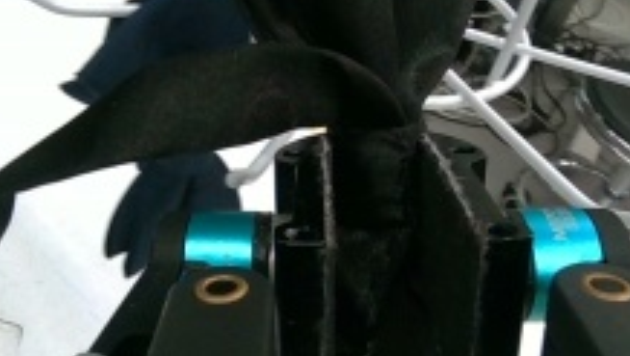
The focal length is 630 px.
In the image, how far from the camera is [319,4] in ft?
0.290

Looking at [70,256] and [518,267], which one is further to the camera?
[70,256]

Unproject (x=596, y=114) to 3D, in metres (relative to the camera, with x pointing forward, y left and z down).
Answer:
(1.043, -0.468, -0.106)

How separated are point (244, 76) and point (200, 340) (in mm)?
39

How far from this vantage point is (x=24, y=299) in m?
0.325

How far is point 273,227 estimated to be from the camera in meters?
0.086

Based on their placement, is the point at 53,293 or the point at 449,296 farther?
the point at 53,293

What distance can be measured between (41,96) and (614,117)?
89.8cm

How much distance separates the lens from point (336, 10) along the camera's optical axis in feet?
0.288

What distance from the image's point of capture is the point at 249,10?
9.1 centimetres

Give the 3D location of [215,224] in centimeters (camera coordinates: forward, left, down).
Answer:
(8.6, 1.4, 0.6)

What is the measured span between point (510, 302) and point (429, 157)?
0.078 feet

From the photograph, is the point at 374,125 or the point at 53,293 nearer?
the point at 374,125

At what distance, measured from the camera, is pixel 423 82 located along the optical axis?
9.5cm

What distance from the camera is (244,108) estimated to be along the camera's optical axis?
8.8 centimetres

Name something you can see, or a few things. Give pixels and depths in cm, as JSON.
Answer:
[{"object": "bunched strap", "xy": [377, 108], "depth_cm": 9.0}]

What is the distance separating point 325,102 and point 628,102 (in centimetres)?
110.8

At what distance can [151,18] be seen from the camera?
130 millimetres
